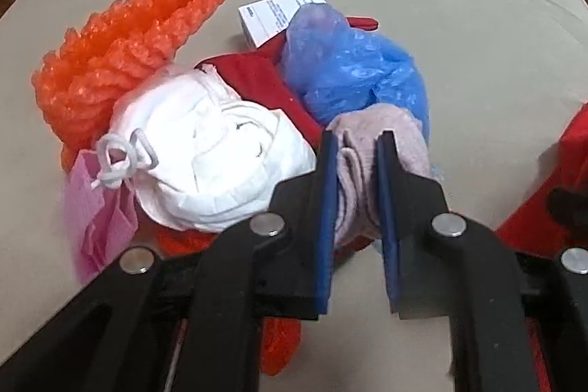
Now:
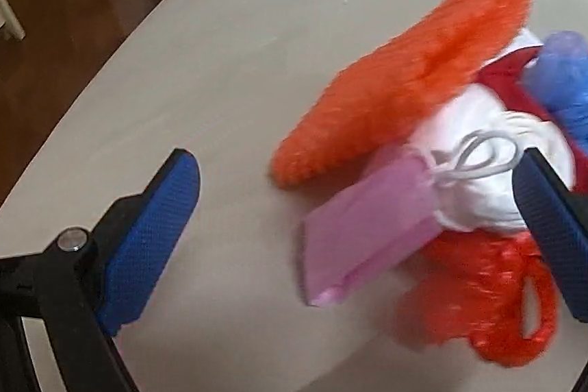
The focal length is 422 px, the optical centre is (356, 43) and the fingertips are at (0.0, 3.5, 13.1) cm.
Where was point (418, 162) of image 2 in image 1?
[90, 162]
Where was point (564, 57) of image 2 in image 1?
[310, 34]
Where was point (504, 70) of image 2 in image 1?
[266, 50]
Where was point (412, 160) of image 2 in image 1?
[84, 159]
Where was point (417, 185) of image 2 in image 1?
[85, 186]
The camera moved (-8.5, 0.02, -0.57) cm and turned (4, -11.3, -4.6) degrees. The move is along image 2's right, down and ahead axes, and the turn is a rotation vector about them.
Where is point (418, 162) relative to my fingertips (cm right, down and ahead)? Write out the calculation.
In image 1: (90, 162)
Lens distortion: too large to triangulate
Estimated depth ≈ 14.1 cm
Right of the camera = (x − centre x) × depth / focal length = (418 − 356) × 14.1 / 422 = 2.1 cm
Down from the camera = (y − centre y) × depth / focal length = (162 − 43) × 14.1 / 422 = 4.0 cm
From the fingertips = (right, down, depth) − fingertips = (2.1, 4.0, 14.1) − (0.0, 3.5, 13.1) = (2.1, 0.5, 1.0) cm
Between the fingers? maybe
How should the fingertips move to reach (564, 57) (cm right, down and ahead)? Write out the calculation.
In image 1: (310, 34)
Lens distortion: too large to triangulate
Estimated depth ≈ 18.6 cm
Right of the camera ≈ 10.0 cm
Down from the camera ≈ 0.7 cm
From the fingertips = (right, down, depth) − fingertips = (10.0, 0.7, 18.6) − (0.0, 3.5, 13.1) = (10.0, -2.8, 5.5) cm
Between the fingers? no
